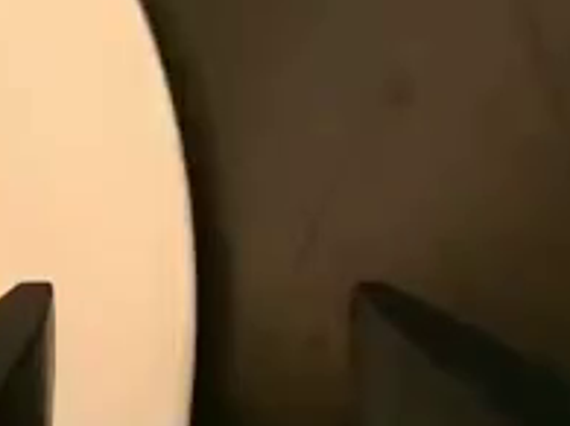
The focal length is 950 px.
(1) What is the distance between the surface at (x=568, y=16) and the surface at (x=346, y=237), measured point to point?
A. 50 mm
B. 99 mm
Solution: A
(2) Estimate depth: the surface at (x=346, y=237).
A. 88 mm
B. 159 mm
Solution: B
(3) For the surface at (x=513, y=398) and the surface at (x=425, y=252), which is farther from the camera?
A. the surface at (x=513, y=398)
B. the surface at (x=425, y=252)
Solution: B
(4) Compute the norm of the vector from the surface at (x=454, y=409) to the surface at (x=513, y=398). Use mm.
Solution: 5 mm
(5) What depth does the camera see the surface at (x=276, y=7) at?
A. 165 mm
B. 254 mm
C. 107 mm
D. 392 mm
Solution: A
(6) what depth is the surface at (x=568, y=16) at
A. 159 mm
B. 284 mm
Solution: A
